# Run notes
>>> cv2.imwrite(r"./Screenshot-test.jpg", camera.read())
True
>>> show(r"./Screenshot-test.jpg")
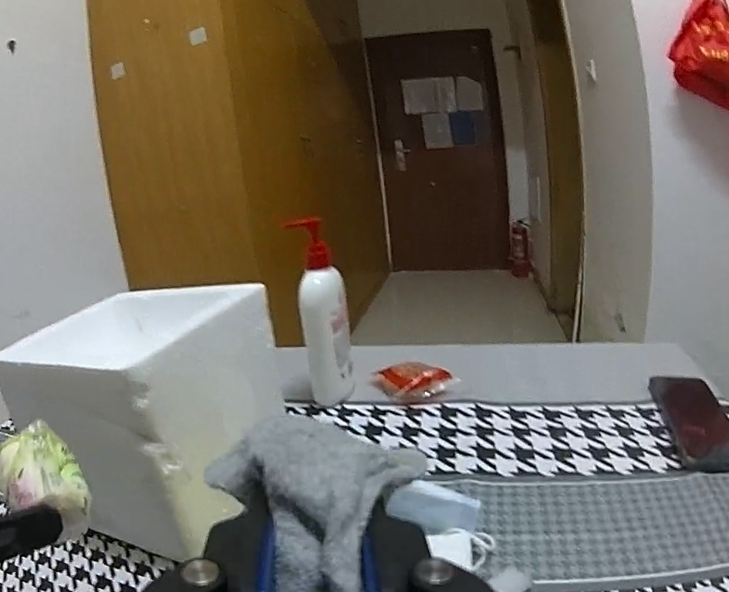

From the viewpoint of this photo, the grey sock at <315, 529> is 98 mm away.
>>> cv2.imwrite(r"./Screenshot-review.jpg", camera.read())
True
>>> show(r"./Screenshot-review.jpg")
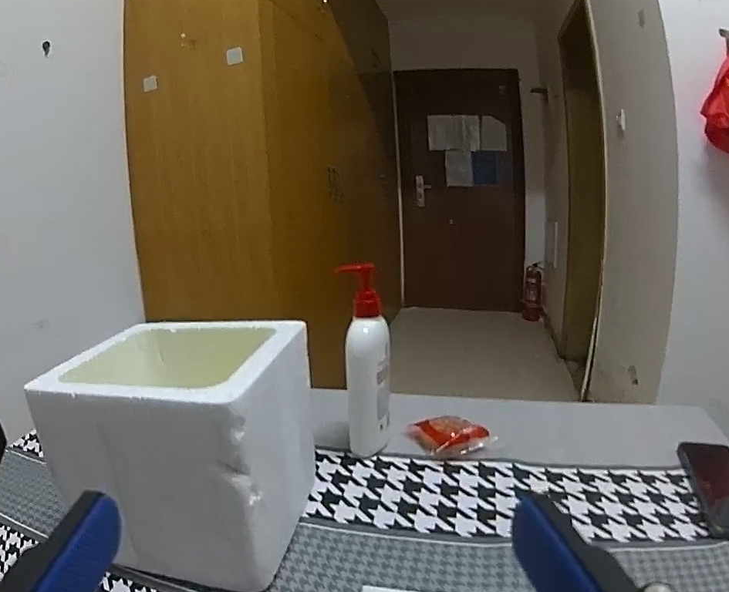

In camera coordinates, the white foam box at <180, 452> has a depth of 261 mm.
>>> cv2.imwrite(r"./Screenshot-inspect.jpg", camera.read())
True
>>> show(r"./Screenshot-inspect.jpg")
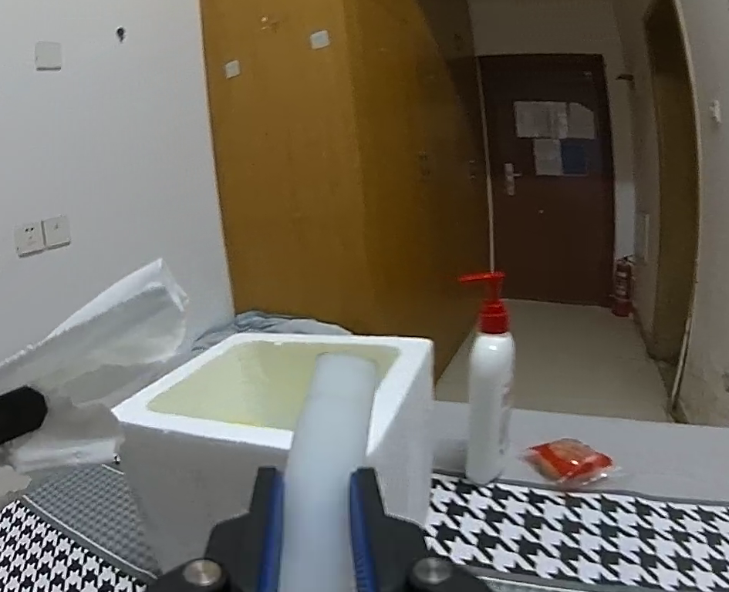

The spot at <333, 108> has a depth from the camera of 1456 mm.
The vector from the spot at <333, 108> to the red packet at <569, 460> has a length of 1329 mm.
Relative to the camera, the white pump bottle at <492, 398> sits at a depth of 404 mm.
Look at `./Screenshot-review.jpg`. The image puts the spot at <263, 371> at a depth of 298 mm.
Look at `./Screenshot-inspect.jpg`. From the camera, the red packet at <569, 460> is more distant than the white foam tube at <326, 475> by 292 mm.
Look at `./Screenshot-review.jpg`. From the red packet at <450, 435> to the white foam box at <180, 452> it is 304 mm.
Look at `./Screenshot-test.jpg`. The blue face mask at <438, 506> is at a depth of 293 mm.
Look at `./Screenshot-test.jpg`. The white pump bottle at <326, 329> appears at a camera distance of 479 mm.
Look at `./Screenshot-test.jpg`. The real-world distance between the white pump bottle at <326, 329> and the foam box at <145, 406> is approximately 249 mm.
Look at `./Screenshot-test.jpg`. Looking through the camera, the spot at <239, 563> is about 74 mm away.
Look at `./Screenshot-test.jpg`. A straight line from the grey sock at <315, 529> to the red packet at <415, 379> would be 404 mm long.
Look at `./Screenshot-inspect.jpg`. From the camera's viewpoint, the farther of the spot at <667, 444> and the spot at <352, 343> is the spot at <667, 444>.
